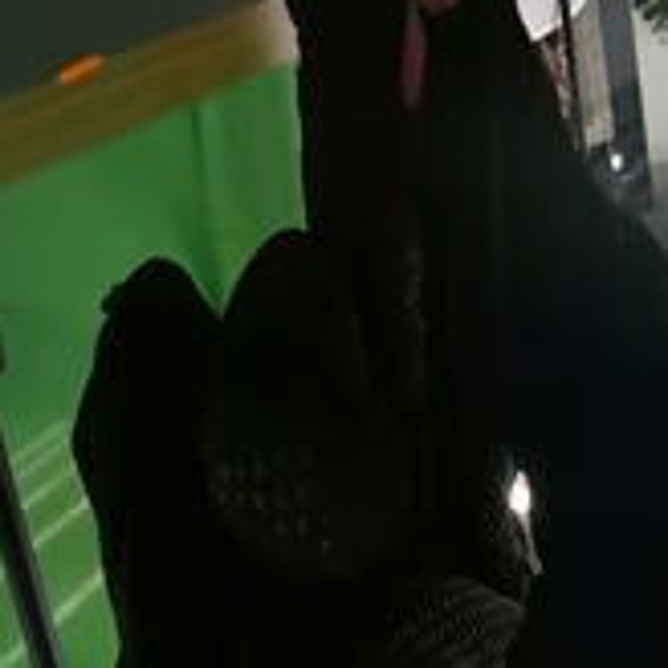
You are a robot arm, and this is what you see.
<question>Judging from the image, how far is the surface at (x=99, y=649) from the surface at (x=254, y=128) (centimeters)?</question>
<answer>89.7 centimeters</answer>
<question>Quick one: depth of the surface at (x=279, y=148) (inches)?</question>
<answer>56.2 inches</answer>
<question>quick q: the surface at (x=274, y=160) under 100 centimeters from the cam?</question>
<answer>no</answer>
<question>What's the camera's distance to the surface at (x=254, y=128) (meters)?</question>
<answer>1.388 meters</answer>
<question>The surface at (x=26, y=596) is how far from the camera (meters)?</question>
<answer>0.345 meters</answer>
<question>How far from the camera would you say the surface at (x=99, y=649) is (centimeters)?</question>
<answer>112.8 centimeters</answer>
